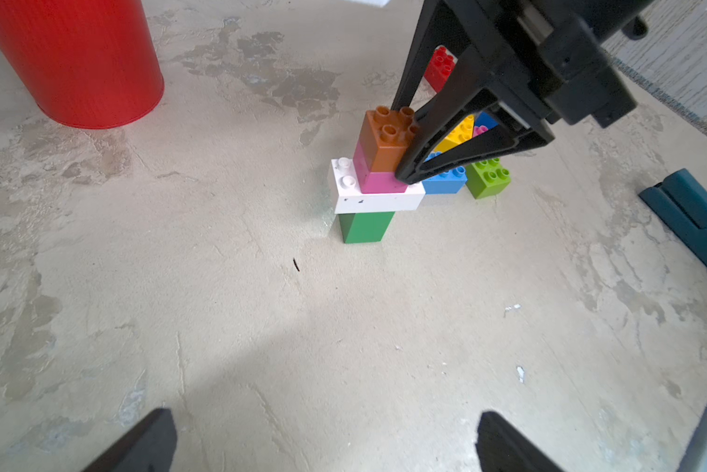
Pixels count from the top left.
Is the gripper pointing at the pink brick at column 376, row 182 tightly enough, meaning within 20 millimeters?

no

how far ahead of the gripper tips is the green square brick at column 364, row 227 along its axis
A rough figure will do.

16 centimeters ahead.

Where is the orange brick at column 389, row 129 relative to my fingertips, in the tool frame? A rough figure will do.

It's 3 centimeters to the right, 6 centimeters up and 14 centimeters forward.

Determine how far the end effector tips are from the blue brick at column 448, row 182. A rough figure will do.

Around 25 centimeters to the blue brick at column 448, row 182.

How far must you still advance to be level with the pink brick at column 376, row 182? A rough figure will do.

Around 14 centimeters to go.

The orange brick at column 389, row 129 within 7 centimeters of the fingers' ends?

no

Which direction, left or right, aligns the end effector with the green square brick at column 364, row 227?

right

